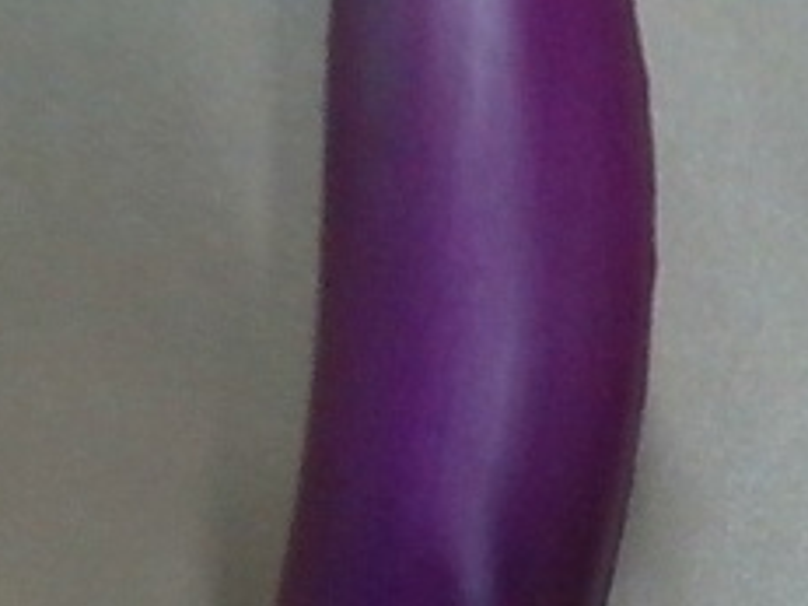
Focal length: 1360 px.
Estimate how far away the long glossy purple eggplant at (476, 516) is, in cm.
15.8
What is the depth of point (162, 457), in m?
0.184
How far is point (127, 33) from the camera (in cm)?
17.9
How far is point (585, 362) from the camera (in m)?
0.151
